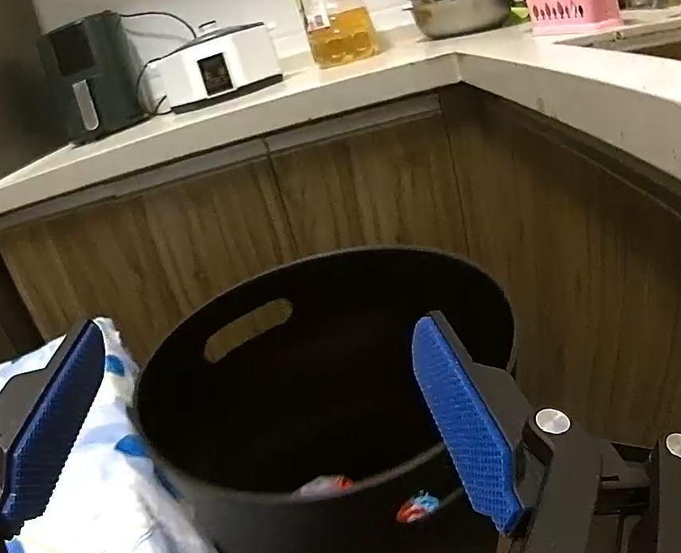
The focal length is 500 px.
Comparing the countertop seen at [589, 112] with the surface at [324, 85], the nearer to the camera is the countertop seen at [589, 112].
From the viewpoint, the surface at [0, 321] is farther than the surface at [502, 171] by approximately 4.4 in.
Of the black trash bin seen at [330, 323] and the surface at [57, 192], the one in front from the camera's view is the black trash bin seen at [330, 323].
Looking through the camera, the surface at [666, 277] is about 13.0 in away.
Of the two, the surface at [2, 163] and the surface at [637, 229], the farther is the surface at [2, 163].
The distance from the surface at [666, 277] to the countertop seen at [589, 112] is 5.6 in.
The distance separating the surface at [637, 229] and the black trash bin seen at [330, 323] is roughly 10.7 in.
